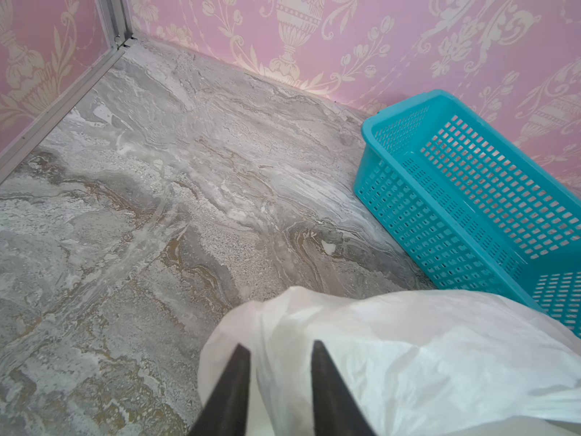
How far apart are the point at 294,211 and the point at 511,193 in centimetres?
36.8

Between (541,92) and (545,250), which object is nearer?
(545,250)

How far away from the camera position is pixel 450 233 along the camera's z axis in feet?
0.923

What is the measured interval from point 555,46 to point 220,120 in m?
0.580

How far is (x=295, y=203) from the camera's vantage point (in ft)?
1.165

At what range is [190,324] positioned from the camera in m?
0.242

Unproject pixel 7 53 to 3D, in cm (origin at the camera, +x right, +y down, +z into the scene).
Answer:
(-35.4, -19.1, 28.7)

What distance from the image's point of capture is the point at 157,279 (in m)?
0.252

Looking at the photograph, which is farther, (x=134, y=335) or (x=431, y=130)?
(x=431, y=130)

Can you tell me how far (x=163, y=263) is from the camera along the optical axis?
0.858 ft

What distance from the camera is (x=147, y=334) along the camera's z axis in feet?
0.747

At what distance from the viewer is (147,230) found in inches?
10.75

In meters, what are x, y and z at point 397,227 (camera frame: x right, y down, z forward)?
(0.150, 0.012, 0.351)

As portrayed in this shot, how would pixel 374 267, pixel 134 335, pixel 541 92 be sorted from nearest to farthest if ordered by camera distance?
pixel 134 335
pixel 374 267
pixel 541 92

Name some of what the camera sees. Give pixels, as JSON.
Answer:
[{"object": "teal mesh basket", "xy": [420, 212]}]

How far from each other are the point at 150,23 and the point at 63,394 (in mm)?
559

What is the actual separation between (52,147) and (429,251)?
487mm

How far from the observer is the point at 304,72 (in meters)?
0.500
